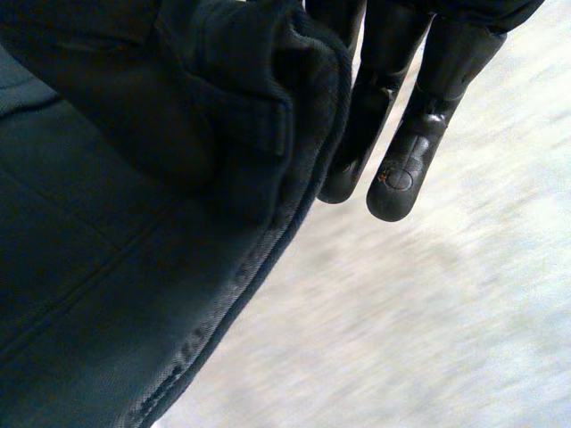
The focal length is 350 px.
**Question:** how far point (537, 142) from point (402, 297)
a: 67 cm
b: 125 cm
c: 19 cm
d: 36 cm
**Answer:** d

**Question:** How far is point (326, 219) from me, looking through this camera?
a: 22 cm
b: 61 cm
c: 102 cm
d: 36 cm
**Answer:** b

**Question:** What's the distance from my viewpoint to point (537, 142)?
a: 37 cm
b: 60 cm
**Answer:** b

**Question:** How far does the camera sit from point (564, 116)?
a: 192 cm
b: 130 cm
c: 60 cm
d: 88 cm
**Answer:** c

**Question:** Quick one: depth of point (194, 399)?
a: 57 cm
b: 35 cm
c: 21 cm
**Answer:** a

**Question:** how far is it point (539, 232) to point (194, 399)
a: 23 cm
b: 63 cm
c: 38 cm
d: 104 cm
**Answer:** b

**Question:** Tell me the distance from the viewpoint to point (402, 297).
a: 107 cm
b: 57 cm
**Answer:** b

